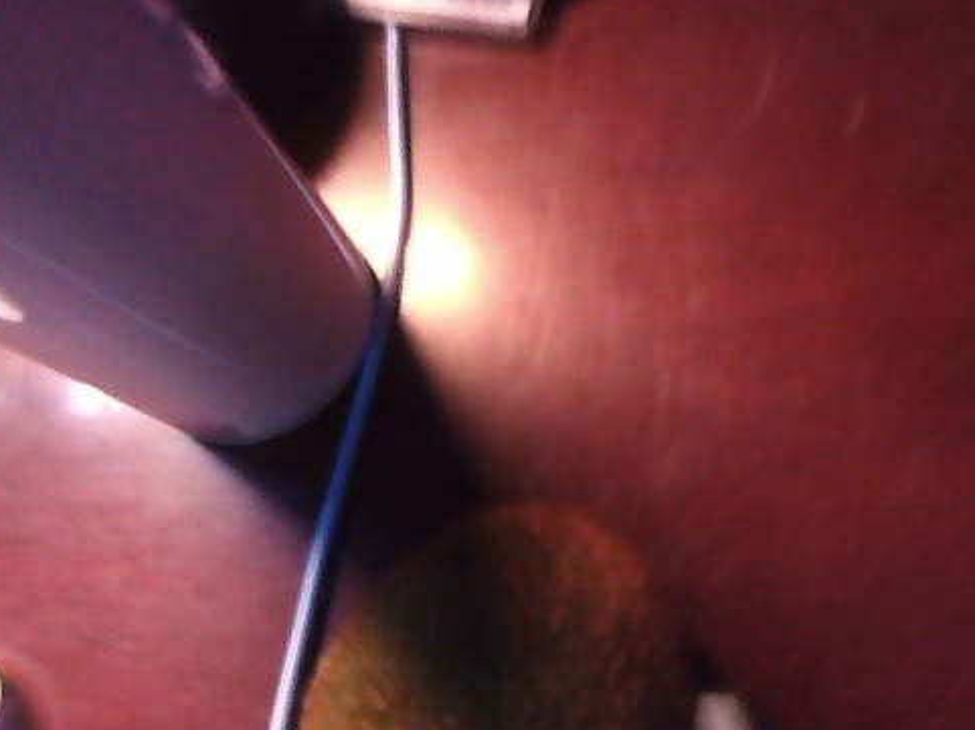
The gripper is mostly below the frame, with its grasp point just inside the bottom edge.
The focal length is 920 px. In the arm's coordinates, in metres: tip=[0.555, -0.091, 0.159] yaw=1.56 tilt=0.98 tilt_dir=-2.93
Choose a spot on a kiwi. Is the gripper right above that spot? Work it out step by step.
Kiwi: pixel (488, 668)
Going straight down, the gripper lands at: (483, 726)
Offset right in the picture ≈ 0.000 m
Offset up in the picture ≈ 0.008 m
Picture right, in the arm's axes = (cos(yaw), sin(yaw)) = (cos(1.56), sin(1.56)) = (0.011, 1.000)
Picture up, in the arm's axes = (-sin(yaw), cos(yaw)) = (-1.000, 0.011)
Move = offset right × picture right + offset up × picture up = 0.000 × (0.011, 1.000) + 0.008 × (-1.000, 0.011) = (-0.008, 0.000) m
Goal = tip + move = (0.555, -0.091) + (-0.008, 0.000) = (0.547, -0.091) m
Length of the move = √((-0.008)² + 0.000²) = 0.008 m
Lined up (within 0.02 m)? 0.008 < 0.02, so yes
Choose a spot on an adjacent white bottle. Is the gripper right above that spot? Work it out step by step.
Adjacent white bottle: pixel (45, 154)
Going straight down, the gripper lands at: (483, 726)
Offset right in the picture ≈ -0.044 m
Offset up in the picture ≈ 0.067 m
Picture right, in the arm's axes = (cos(yaw), sin(yaw)) = (cos(1.56), sin(1.56)) = (0.011, 1.000)
Picture up, in the arm's axes = (-sin(yaw), cos(yaw)) = (-1.000, 0.011)
Move = offset right × picture right + offset up × picture up = -0.044 × (0.011, 1.000) + 0.067 × (-1.000, 0.011) = (-0.067, -0.043) m
Goal = tip + move = (0.555, -0.091) + (-0.067, -0.043) = (0.488, -0.134) m
Length of the move = √((-0.067)² + (-0.043)²) = 0.080 m
Lined up (within 0.02 m)? 0.080 ≥ 0.02, so no
